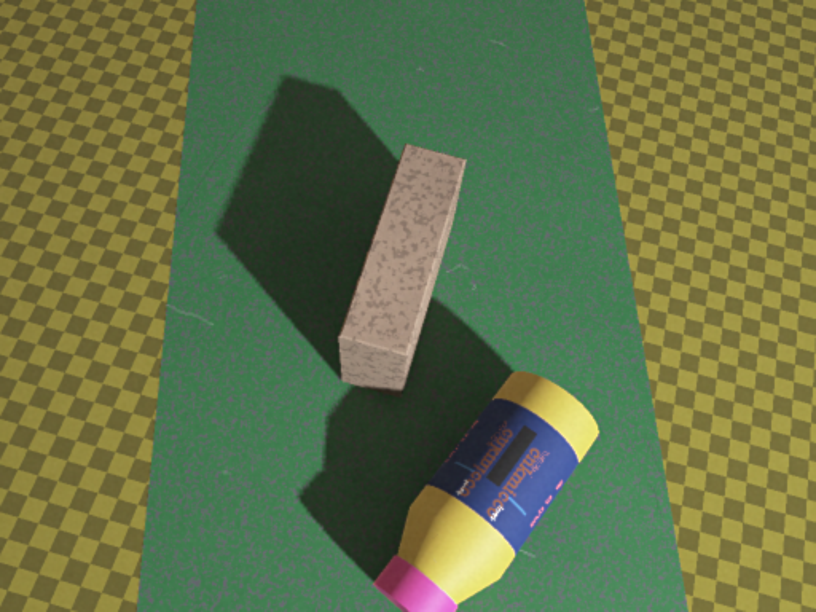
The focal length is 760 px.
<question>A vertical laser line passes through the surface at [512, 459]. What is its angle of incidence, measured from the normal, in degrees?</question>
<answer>Around 2 degrees.</answer>
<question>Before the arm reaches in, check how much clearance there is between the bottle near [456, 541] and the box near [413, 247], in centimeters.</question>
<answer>Around 3.3 cm.</answer>
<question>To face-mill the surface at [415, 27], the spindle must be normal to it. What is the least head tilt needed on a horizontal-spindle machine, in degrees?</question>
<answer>Around 90 degrees.</answer>
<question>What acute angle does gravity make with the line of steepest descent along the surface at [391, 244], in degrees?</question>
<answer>Around 90 degrees.</answer>
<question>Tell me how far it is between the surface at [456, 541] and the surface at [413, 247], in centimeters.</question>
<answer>Around 11.4 cm.</answer>
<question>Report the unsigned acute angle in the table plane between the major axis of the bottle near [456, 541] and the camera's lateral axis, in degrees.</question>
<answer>Around 52 degrees.</answer>
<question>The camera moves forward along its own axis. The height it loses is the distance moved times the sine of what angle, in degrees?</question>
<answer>Around 66 degrees.</answer>
